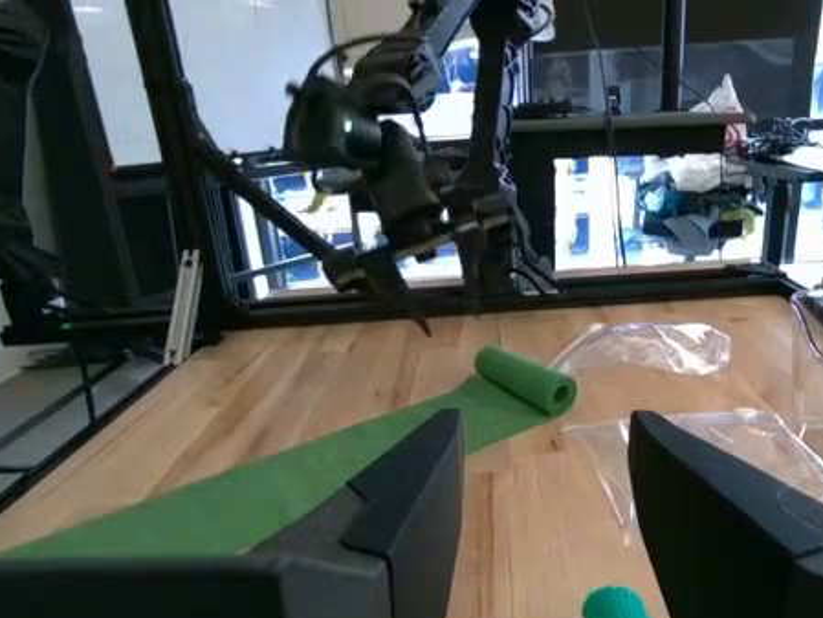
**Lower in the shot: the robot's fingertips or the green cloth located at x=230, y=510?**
The green cloth located at x=230, y=510 is lower in the shot.

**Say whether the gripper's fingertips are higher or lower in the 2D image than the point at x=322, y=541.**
In the 2D image, the gripper's fingertips appear higher than the point at x=322, y=541.

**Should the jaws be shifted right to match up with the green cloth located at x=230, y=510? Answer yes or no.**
no

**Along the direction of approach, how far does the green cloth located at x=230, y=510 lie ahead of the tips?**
23.6 cm in the pointing direction.

